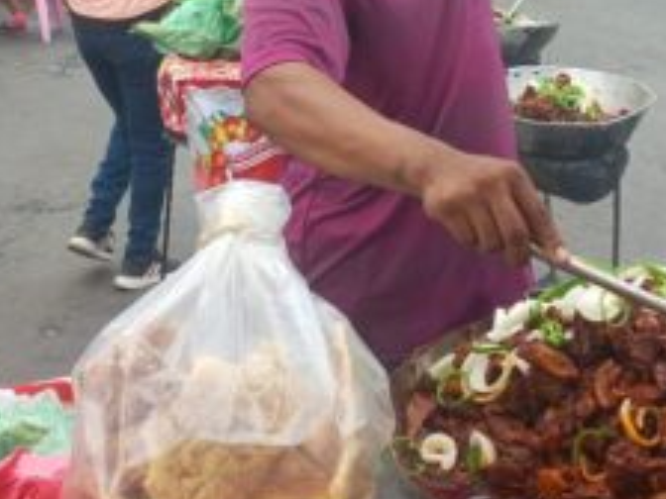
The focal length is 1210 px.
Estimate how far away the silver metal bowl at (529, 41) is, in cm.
479.9
